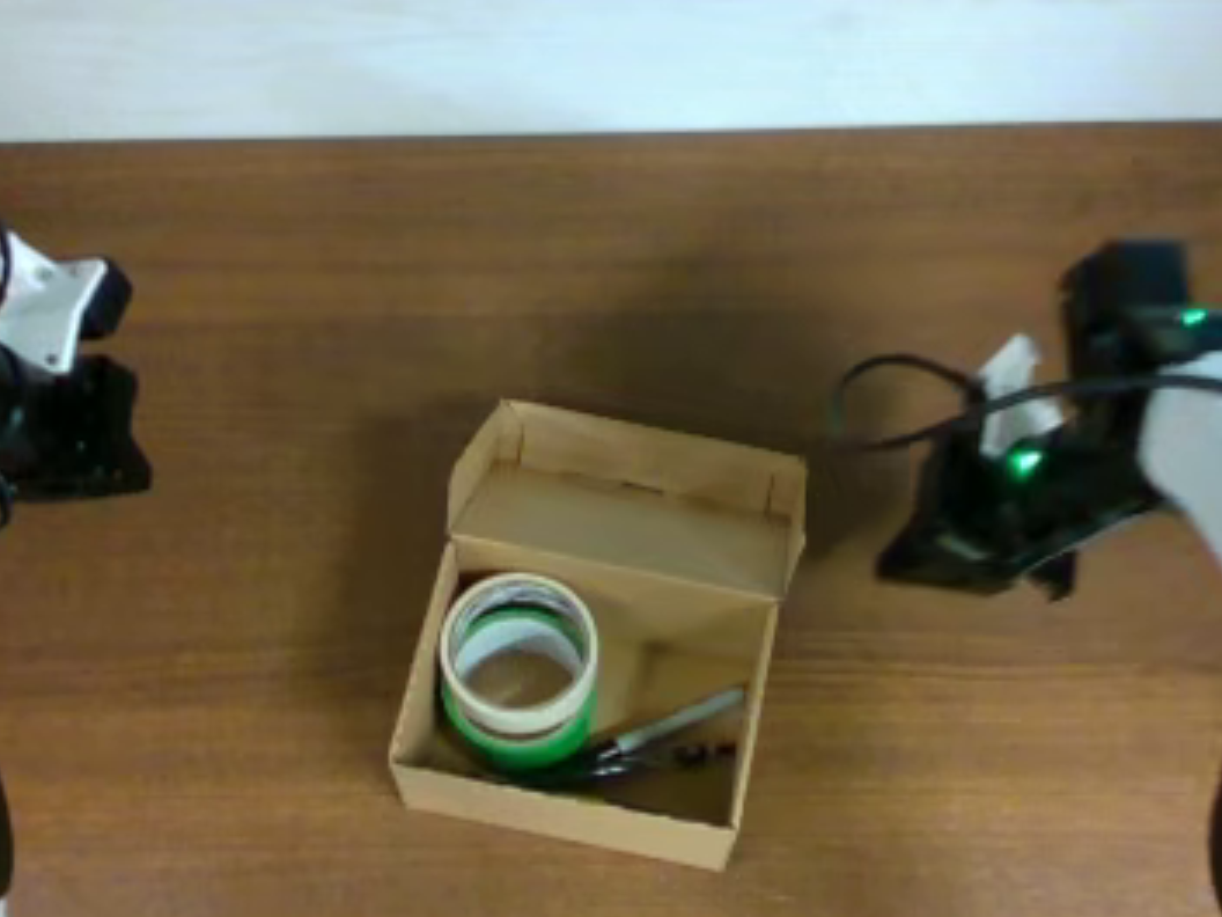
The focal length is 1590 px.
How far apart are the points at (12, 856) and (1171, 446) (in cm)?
49.4
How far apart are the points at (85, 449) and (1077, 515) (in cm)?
50.1
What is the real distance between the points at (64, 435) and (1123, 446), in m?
0.51
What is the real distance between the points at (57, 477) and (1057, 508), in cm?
50.2
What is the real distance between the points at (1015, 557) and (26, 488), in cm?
51.5
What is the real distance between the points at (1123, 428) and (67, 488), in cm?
52.0
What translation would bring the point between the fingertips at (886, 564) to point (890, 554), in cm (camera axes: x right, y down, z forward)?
0.0, -0.6, -0.8
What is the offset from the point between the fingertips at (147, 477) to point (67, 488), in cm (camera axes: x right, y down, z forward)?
-1.9, 1.3, -8.2
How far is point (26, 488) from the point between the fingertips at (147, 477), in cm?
9.8
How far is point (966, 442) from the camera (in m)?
0.84
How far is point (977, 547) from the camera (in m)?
0.83
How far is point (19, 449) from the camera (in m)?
0.78
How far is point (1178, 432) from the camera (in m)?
0.66
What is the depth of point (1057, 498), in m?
0.79
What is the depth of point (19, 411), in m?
0.77
